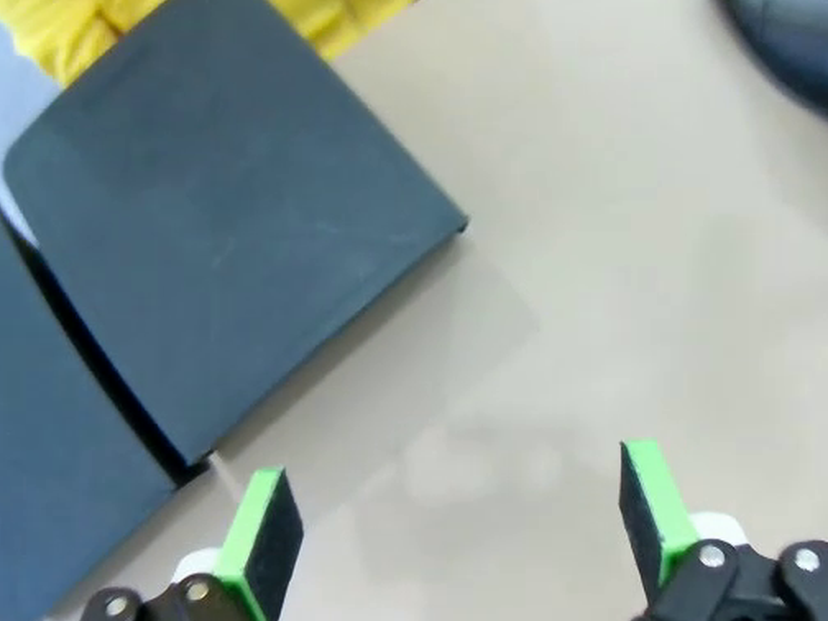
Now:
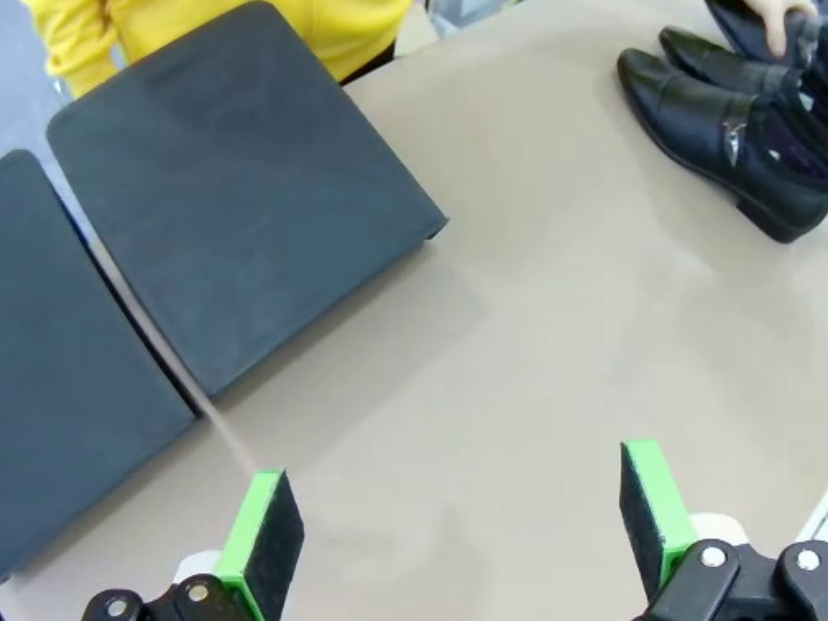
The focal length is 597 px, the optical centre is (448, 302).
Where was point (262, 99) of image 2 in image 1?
[225, 89]
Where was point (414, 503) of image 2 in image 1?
[446, 569]
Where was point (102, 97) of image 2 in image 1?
[53, 120]
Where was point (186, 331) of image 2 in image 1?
[159, 388]
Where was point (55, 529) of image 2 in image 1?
[60, 594]
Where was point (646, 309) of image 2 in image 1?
[753, 308]
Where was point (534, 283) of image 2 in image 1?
[604, 281]
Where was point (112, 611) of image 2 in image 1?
on the gripper
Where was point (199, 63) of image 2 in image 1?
[152, 57]
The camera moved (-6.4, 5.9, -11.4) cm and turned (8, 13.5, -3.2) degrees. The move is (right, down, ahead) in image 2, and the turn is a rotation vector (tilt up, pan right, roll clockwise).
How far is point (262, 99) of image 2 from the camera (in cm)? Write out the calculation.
Same point in image 1: (225, 89)
Lens distortion: too large to triangulate
Depth by eye ≈ 42.2 cm
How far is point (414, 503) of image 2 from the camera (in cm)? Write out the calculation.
Same point in image 1: (446, 569)
Lens distortion: too large to triangulate
Depth by eye ≈ 41.8 cm
